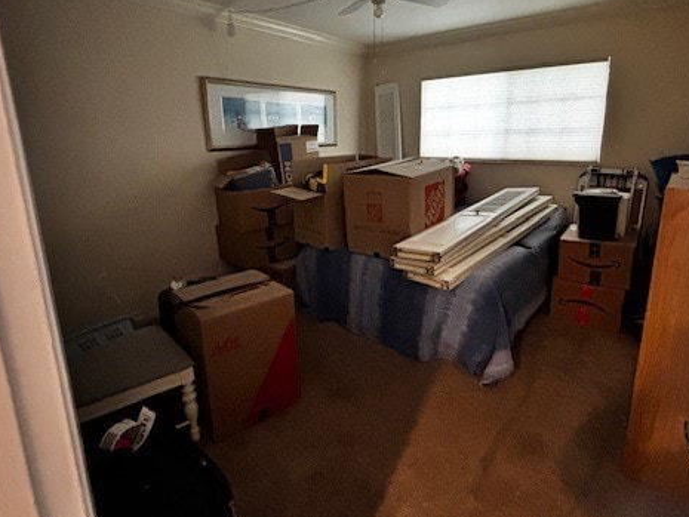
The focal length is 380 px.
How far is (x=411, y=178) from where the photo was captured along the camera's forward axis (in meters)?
2.09

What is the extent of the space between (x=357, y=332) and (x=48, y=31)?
2646mm

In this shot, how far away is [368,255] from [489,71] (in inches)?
97.4

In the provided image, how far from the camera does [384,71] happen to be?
13.8 ft

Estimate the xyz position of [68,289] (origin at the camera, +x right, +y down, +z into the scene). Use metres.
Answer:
(-1.78, 0.18, 2.61)

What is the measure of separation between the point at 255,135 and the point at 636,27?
10.7ft

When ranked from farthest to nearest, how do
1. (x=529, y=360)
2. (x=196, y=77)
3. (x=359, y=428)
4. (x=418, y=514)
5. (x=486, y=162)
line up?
(x=486, y=162)
(x=196, y=77)
(x=529, y=360)
(x=359, y=428)
(x=418, y=514)

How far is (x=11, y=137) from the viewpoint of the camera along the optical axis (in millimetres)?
384

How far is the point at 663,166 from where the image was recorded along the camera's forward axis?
8.29ft

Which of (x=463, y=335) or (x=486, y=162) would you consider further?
(x=486, y=162)

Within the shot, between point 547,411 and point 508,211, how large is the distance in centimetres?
142

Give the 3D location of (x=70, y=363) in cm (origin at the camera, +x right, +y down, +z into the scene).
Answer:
(-111, 42, 167)

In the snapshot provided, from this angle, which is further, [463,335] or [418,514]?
[463,335]

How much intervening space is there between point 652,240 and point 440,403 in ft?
7.75

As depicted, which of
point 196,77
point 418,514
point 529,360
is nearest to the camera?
point 418,514

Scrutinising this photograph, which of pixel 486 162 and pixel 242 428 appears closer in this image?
pixel 242 428

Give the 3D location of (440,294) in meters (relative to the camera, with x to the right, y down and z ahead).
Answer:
(0.55, 0.19, 2.14)

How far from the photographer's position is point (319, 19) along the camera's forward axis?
321 cm

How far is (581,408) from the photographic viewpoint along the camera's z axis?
75.3 inches

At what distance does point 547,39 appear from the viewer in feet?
10.3

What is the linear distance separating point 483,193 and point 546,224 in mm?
1005

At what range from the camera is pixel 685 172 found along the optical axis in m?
1.51

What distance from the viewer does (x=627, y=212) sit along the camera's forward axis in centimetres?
253
